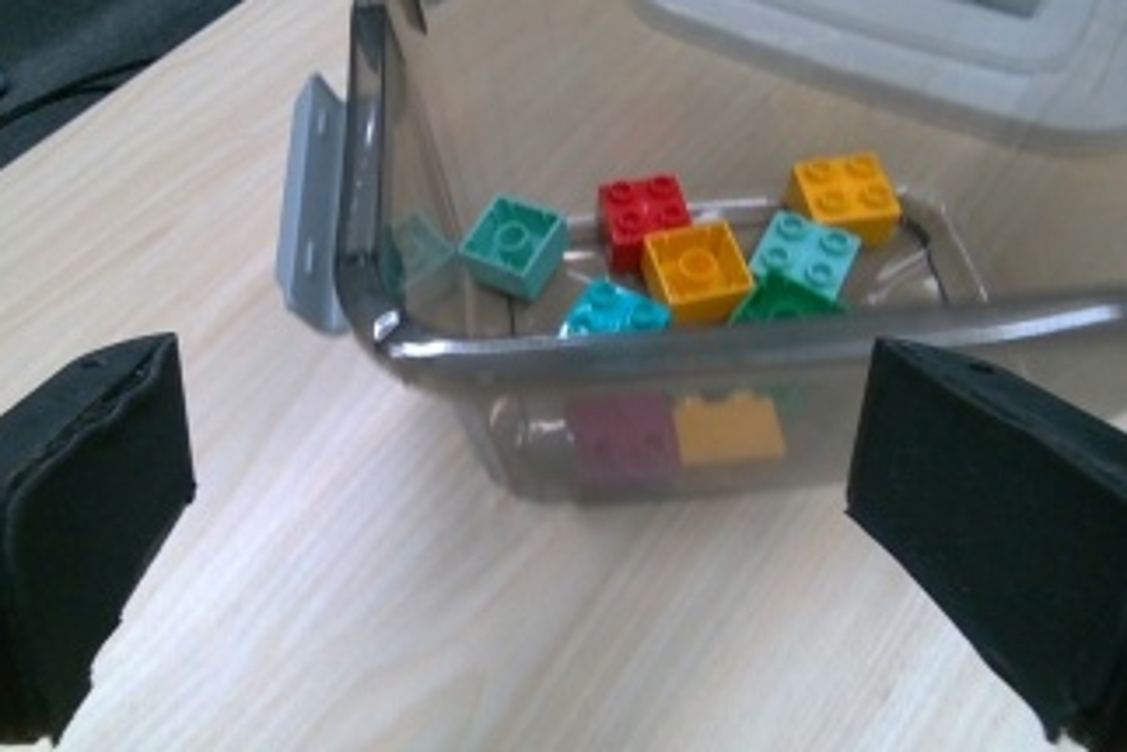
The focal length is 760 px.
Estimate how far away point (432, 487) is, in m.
0.28
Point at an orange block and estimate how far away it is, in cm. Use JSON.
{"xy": [841, 194], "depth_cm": 29.1}
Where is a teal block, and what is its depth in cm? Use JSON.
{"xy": [516, 243], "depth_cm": 30.7}
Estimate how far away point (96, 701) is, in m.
0.25
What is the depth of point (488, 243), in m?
0.31
